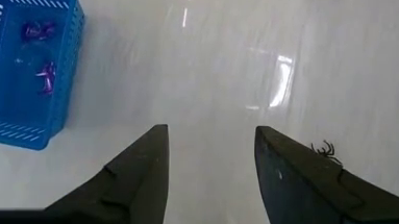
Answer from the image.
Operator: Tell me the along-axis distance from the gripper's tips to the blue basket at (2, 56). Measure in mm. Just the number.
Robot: 246
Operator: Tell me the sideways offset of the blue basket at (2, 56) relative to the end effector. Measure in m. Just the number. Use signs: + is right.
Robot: -0.201
